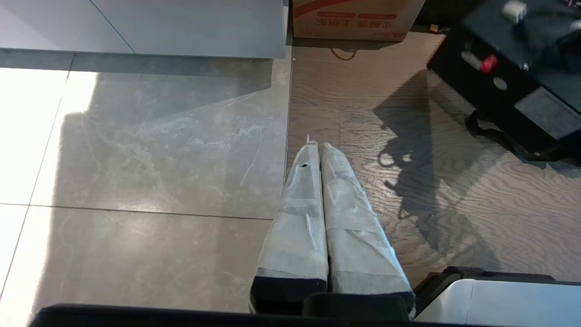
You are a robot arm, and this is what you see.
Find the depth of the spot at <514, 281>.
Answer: approximately 41.0 cm
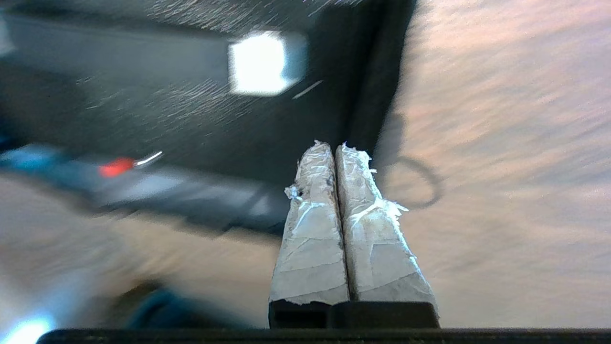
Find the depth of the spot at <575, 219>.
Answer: approximately 33.4 cm
